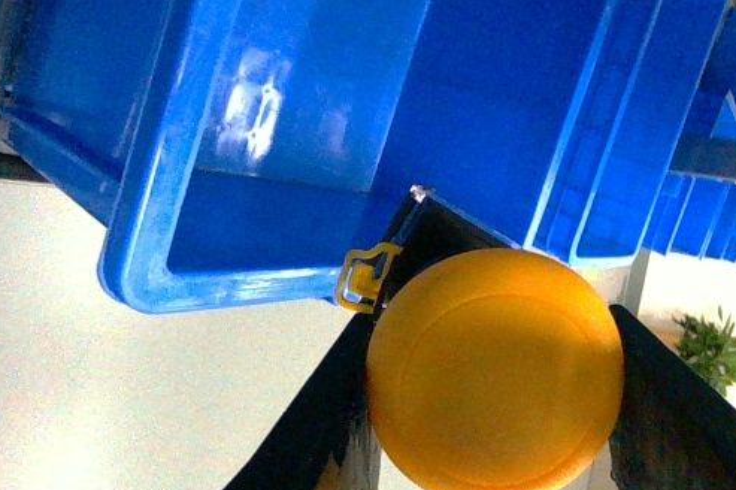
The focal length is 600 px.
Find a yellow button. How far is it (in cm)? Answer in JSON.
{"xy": [493, 378], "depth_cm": 8.0}
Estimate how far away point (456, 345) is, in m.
0.08
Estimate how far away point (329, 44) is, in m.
0.45
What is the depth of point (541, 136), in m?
0.45
